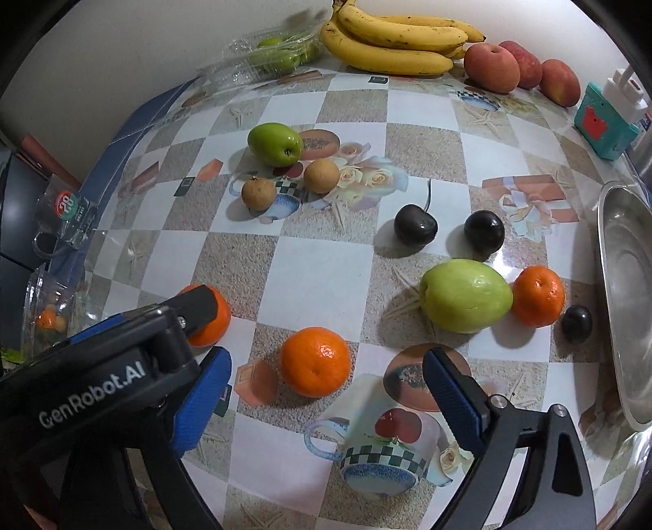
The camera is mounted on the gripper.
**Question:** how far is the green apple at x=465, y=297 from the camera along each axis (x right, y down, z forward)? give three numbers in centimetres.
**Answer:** (6.6, 0.8, 10.4)

